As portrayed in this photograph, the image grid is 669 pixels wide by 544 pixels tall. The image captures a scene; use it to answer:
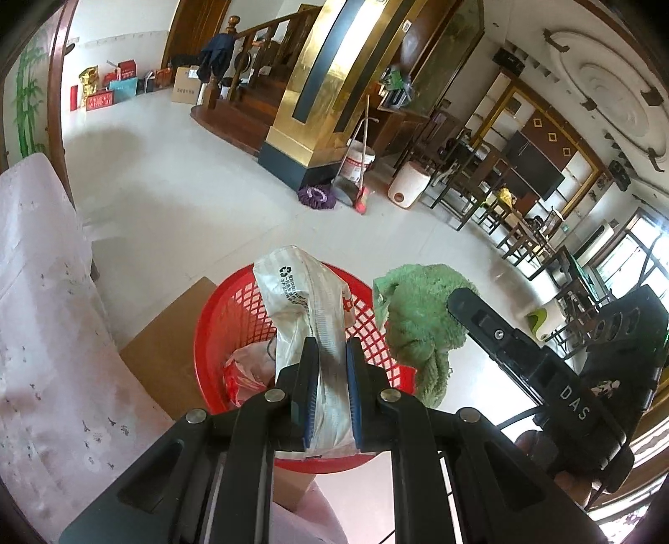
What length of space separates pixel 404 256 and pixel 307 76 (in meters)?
1.46

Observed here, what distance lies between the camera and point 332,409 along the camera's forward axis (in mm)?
103

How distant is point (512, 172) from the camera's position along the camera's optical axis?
3522 mm

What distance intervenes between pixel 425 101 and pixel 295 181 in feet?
8.92

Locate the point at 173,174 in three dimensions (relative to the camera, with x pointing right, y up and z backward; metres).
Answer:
(-1.127, 0.734, -1.448)

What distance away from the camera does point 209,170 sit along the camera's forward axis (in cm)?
160.9

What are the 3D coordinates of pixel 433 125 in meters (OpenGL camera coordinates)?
(1.134, 1.740, -2.387)

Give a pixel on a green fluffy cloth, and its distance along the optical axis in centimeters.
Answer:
(422, 309), 16.3 centimeters

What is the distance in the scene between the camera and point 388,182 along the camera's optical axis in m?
2.60

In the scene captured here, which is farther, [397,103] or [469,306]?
[397,103]

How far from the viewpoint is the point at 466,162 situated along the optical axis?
238.5cm

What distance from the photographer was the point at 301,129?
154.0 cm

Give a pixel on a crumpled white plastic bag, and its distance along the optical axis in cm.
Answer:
(293, 289), 12.6 cm

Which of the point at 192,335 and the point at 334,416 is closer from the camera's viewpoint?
the point at 334,416

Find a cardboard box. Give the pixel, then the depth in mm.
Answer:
(166,352), 302 mm

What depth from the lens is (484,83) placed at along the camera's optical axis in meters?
2.99

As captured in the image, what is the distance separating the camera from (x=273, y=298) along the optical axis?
0.13 metres

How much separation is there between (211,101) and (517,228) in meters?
4.08

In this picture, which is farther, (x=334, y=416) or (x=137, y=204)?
(x=137, y=204)

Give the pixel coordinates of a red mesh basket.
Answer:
(235, 314)

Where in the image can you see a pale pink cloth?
(37, 318)

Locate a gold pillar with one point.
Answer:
[318,104]

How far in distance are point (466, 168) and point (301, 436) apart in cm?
327.5
